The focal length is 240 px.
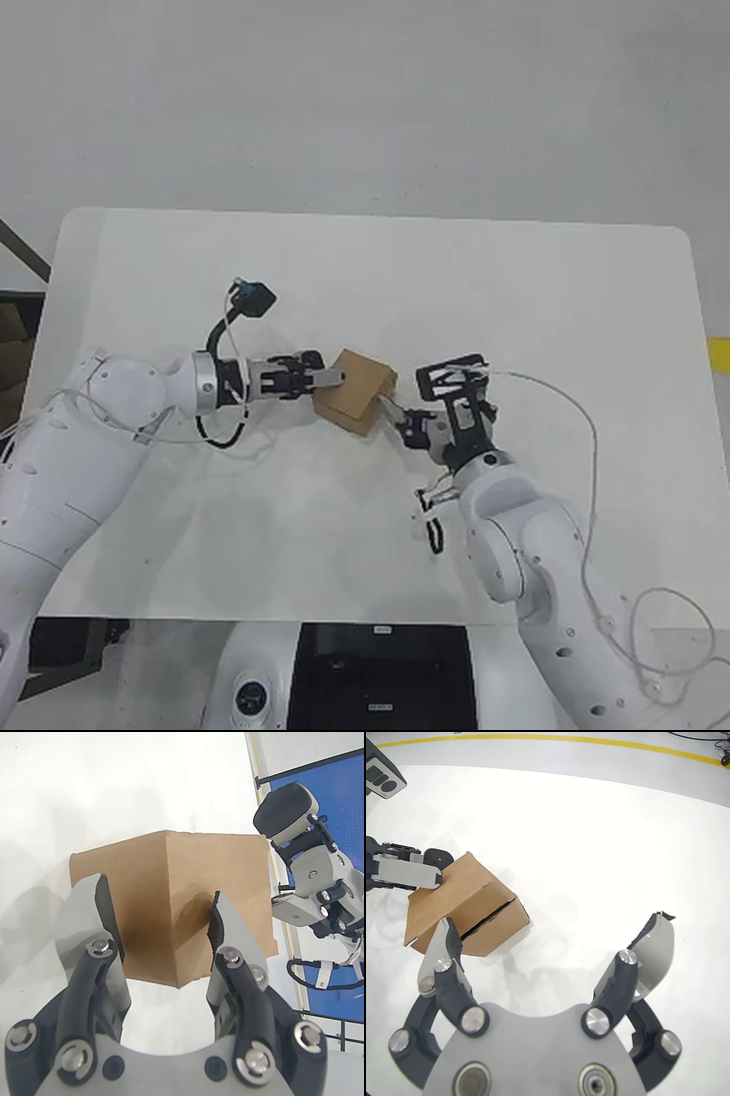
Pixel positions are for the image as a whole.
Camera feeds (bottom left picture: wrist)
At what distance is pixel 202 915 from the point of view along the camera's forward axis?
130mm

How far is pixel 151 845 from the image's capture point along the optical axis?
11.7cm

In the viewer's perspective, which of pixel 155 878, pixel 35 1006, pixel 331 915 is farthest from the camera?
pixel 331 915

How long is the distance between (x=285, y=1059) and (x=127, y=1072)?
45mm

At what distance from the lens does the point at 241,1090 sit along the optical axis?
0.056 meters

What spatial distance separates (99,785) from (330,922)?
21.6 cm

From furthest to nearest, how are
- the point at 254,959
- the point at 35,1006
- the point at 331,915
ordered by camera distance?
the point at 331,915 → the point at 35,1006 → the point at 254,959

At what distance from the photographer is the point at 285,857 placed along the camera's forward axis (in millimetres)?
258

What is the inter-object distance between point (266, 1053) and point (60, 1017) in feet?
0.189

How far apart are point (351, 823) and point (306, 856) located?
118.11 inches

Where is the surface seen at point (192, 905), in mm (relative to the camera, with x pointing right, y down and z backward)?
(6, -5, -126)

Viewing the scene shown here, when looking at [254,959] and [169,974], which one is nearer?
[254,959]

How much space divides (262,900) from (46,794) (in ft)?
0.515

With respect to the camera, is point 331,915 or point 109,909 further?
point 331,915

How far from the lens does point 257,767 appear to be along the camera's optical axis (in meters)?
2.594

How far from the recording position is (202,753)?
328mm

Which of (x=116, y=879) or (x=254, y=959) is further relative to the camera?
(x=116, y=879)

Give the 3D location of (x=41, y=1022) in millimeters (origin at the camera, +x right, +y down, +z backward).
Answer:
(-45, 35, -74)

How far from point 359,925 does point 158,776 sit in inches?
9.87

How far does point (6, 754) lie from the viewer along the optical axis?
11.9 centimetres

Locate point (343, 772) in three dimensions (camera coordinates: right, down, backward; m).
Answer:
(1.605, -1.395, -2.289)

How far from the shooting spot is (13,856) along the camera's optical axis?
0.413ft

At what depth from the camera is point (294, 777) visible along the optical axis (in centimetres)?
249.9
